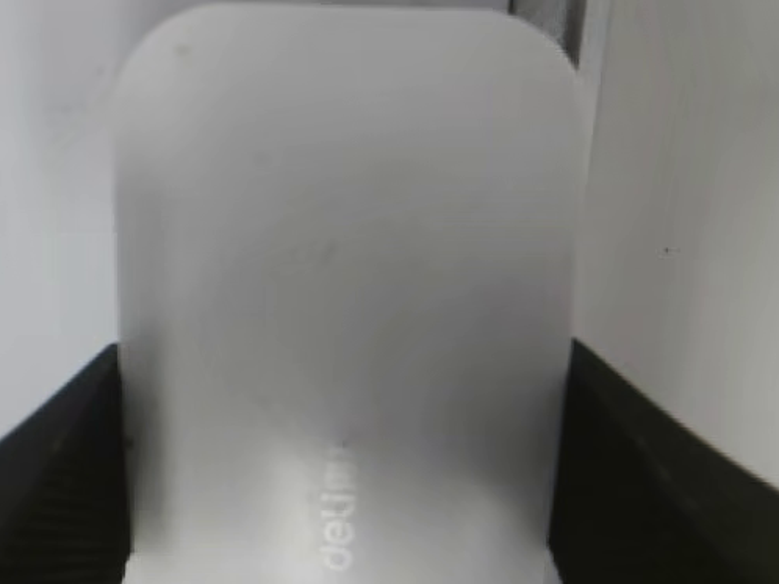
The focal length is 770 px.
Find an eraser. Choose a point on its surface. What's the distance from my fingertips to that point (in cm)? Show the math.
Where the fingertips would meet: pixel (338, 392), depth ≈ 12.1 cm
Eraser: pixel (343, 309), depth ≈ 10.1 cm
Ahead = object depth - fingertip depth = 10.1 - 12.1 = -2.0 cm
Right of the fingertips ≈ 0.1 cm
Down from the fingertips ≈ -1.5 cm
Total distance = sqrt(ahead^2 + right^2 + down^2) = sqrt((-2.0)^2 + 0.1^2 + (-1.5)^2) = 2.5 cm
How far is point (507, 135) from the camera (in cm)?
9.6
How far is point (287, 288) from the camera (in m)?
0.100
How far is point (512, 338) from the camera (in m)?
0.102
